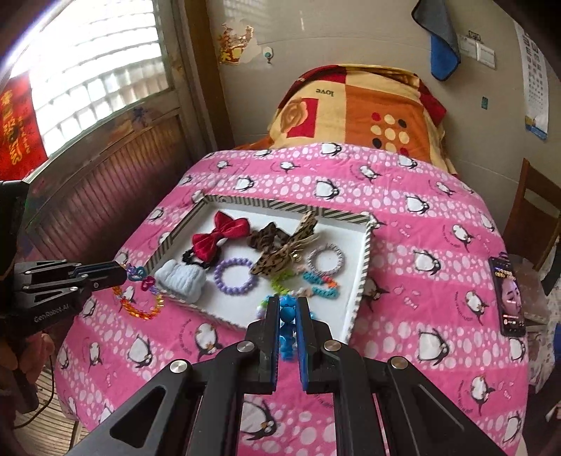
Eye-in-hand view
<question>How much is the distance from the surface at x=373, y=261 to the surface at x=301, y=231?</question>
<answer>~12.2 cm</answer>
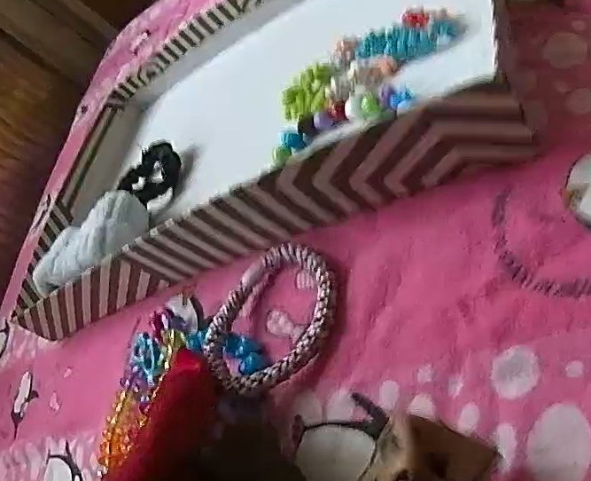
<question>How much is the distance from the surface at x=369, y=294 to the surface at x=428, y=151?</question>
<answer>~5.1 cm</answer>
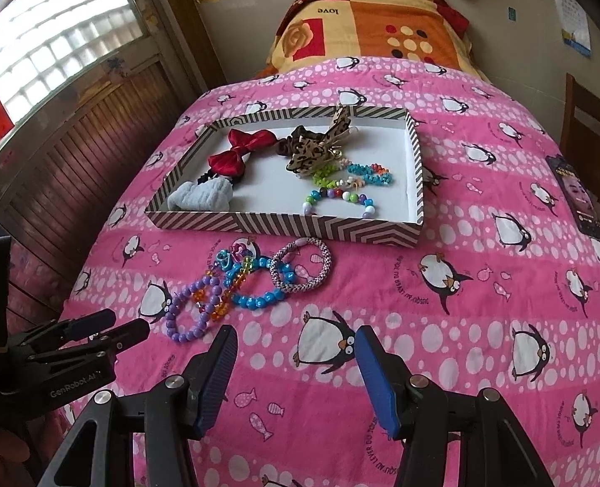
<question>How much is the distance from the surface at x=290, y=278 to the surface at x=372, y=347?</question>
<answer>~13.9 cm</answer>
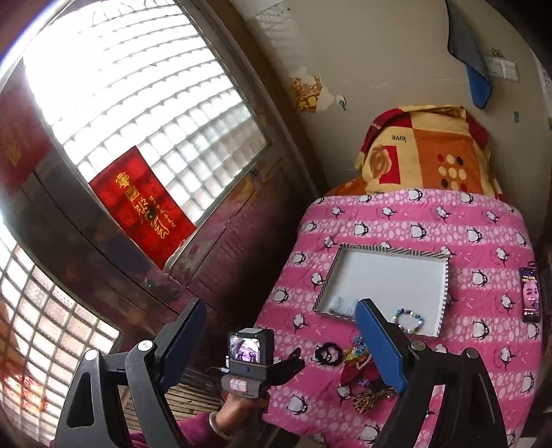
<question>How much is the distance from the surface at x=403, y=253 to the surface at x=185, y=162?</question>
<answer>~66.5 cm</answer>
